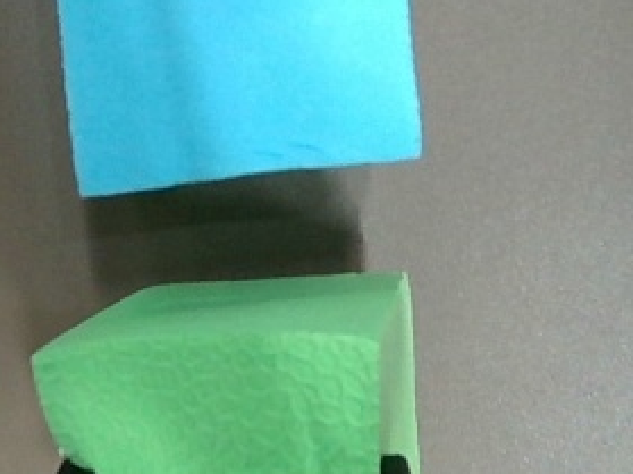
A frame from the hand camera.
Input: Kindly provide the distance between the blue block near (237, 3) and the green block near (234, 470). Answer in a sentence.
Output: As the crow flies, the blue block near (237, 3) to the green block near (234, 470) is 78 mm.
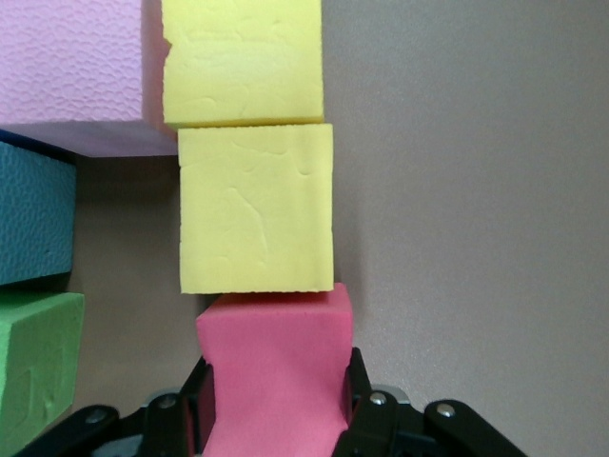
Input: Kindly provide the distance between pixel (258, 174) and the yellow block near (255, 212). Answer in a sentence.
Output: As the crow flies, pixel (258, 174) to the yellow block near (255, 212) is 15 mm.
